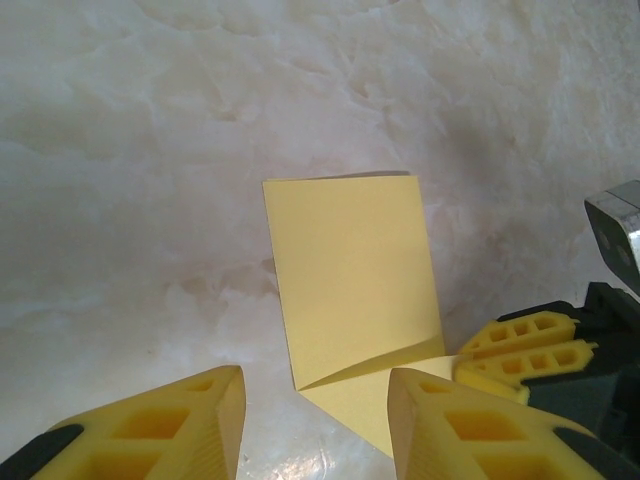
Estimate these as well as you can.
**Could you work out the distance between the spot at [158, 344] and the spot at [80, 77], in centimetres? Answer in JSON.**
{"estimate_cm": 10.4}

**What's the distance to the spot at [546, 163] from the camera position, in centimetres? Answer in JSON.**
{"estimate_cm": 33.4}

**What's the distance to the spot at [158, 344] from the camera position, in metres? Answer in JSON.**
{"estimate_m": 0.148}

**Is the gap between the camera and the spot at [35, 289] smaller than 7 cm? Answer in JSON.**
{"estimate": false}

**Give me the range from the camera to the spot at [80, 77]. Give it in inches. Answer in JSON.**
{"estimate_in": 5.7}

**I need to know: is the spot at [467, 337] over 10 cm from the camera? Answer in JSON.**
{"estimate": true}

